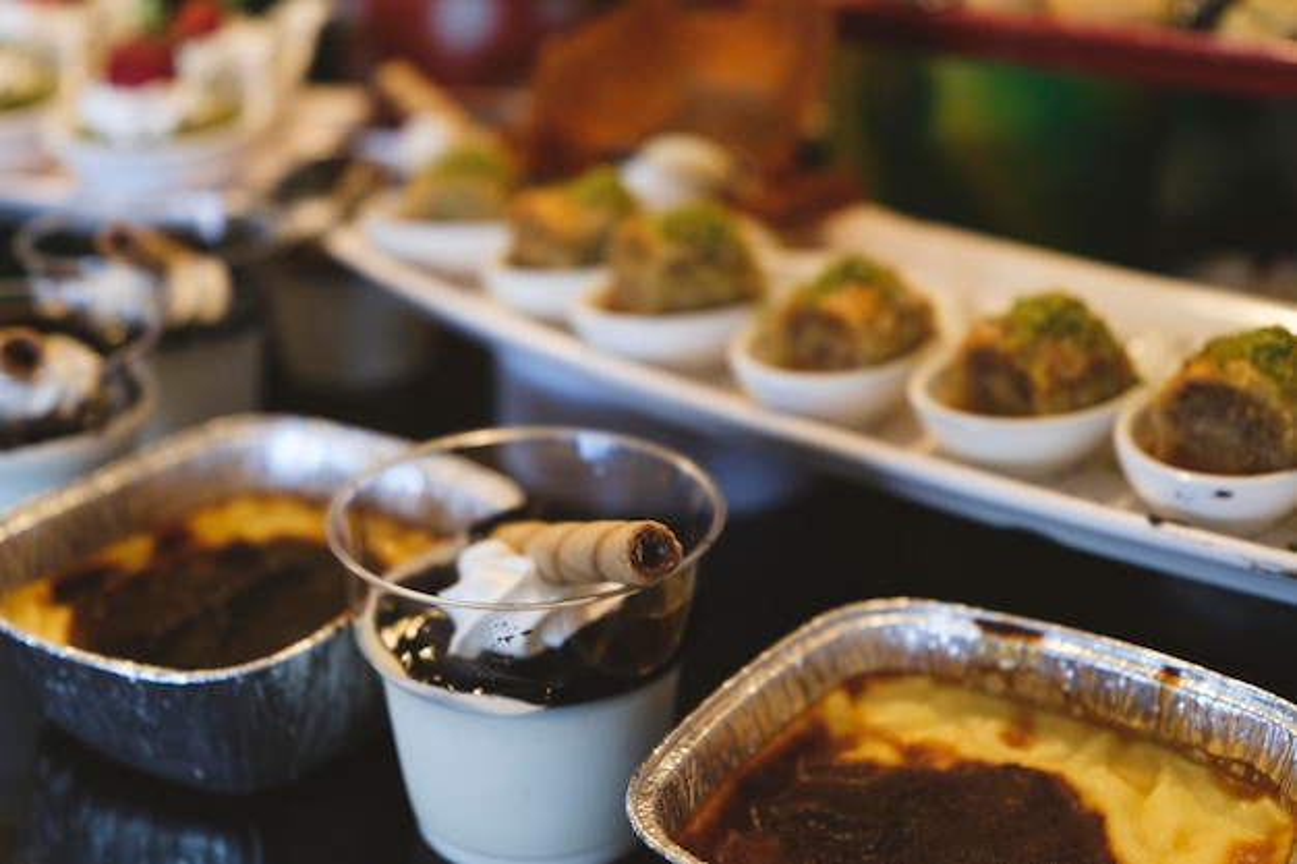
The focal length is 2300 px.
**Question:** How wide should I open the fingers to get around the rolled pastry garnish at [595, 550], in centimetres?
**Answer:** Just about 1.3 centimetres.

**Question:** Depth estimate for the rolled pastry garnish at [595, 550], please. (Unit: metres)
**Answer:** Somewhere near 0.513 metres.

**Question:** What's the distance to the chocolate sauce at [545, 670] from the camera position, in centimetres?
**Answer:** Somewhere near 51.3 centimetres.

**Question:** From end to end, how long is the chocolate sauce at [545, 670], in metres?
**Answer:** 0.066 metres end to end.

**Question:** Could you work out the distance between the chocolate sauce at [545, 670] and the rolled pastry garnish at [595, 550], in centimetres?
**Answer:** Roughly 2.9 centimetres in a straight line.

